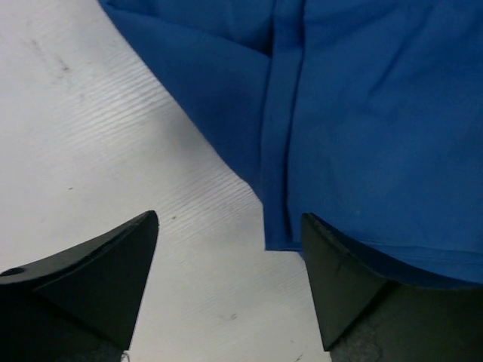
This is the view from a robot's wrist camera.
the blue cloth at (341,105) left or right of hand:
Right
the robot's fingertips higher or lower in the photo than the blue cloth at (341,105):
Lower
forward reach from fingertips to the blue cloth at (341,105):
9.8 centimeters
